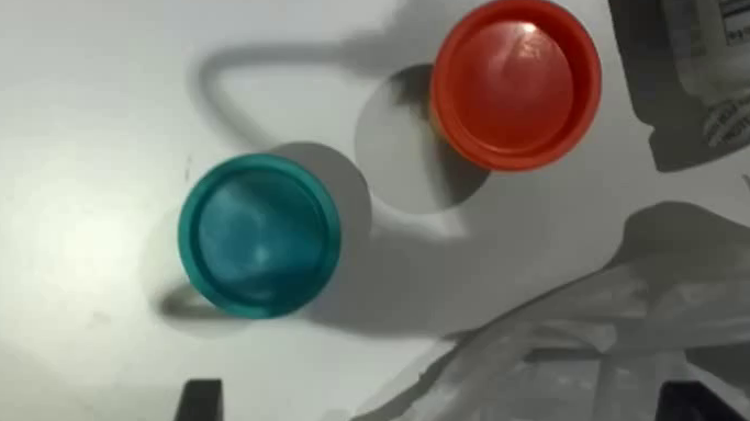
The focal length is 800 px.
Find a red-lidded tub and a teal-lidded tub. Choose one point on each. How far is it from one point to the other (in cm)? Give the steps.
Red-lidded tub: pixel (515, 83), depth ≈ 24.8 cm
Teal-lidded tub: pixel (260, 236), depth ≈ 25.2 cm
Gap across the image ≈ 9.1 cm
Depth gap = 25.2 − 24.8 = 0.4 cm
Straight-line distance = √(gap across the image² + depth gap²) = √(9.1² + 0.4²) = 9.1 cm
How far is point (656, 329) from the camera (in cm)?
26.3
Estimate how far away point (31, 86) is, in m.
0.294
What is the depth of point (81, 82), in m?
0.294
